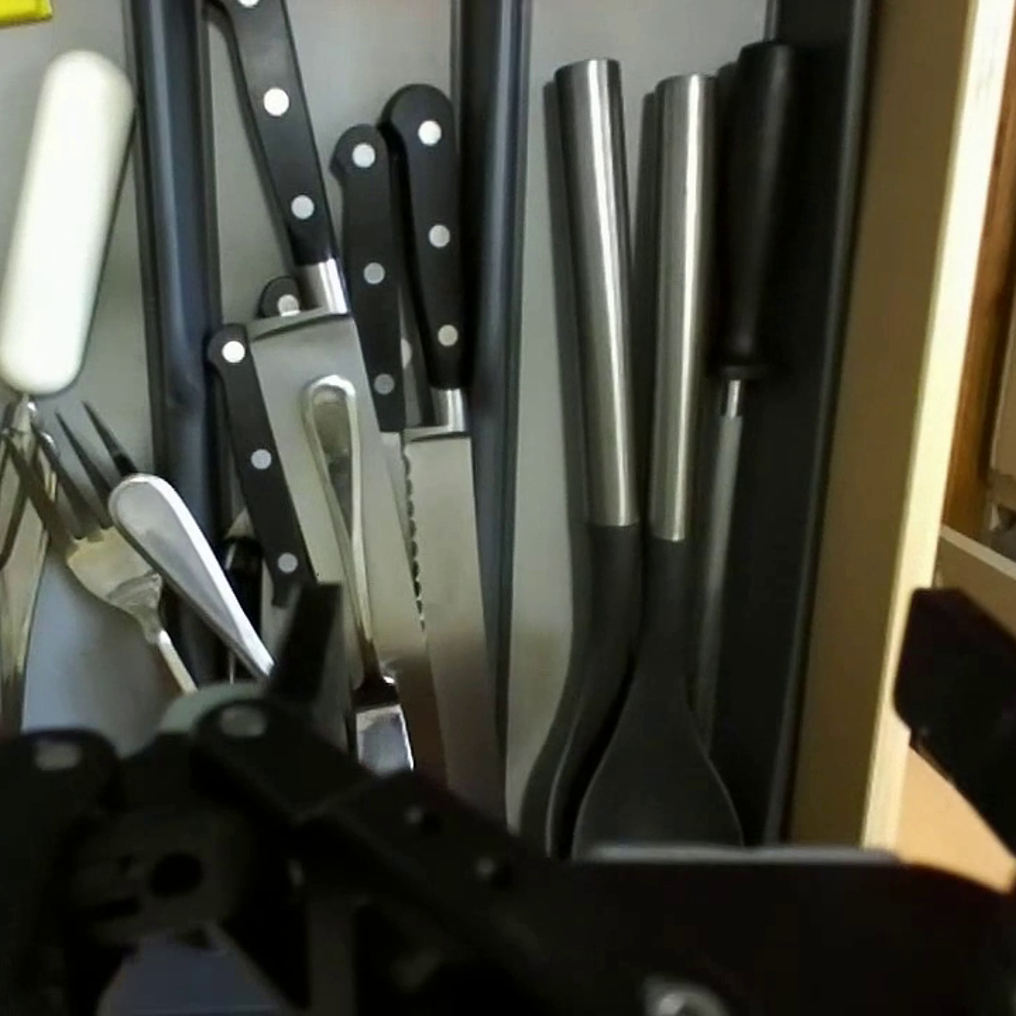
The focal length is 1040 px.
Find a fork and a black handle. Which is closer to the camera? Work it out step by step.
Fork: at (110, 569), depth ≈ 38.4 cm
Black handle: at (418, 122), depth ≈ 34.1 cm
Compare the depths: 34.1 < 38.4
Closer: black handle
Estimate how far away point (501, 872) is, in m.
0.085
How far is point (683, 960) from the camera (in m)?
0.073
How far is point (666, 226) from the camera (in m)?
0.351
